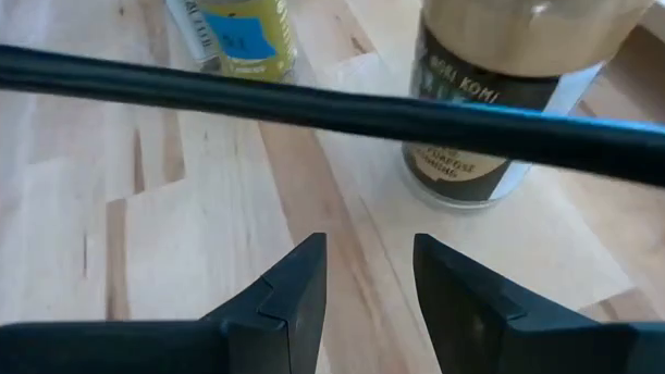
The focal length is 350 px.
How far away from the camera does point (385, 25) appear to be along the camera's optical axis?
240 mm

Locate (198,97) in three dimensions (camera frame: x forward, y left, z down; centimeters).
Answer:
(4.9, 1.9, -1.3)

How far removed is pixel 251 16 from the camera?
166 mm

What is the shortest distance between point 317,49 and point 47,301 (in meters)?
0.20

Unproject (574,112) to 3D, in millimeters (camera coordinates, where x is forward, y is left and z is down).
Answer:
(190, -133, -41)

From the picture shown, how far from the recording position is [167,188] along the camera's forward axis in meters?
0.18

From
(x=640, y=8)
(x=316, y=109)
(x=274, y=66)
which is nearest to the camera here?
(x=316, y=109)

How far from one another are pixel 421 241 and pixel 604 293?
0.335 feet

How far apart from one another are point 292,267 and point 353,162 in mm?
110

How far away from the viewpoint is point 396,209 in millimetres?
168

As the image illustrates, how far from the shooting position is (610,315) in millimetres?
137

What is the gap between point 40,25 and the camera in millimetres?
267

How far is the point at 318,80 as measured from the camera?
216mm

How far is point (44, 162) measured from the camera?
0.20 metres

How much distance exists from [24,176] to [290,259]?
0.19 m

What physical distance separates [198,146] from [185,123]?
0.02 meters

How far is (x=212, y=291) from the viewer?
0.15 m

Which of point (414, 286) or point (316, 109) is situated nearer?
point (316, 109)

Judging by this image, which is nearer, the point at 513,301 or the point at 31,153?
the point at 513,301

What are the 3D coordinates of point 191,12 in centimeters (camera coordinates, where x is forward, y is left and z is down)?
(19.5, 7.8, -9.7)

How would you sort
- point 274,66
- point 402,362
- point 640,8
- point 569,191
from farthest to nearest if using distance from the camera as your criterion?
point 274,66 → point 569,191 → point 402,362 → point 640,8

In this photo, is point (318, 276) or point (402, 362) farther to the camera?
point (402, 362)
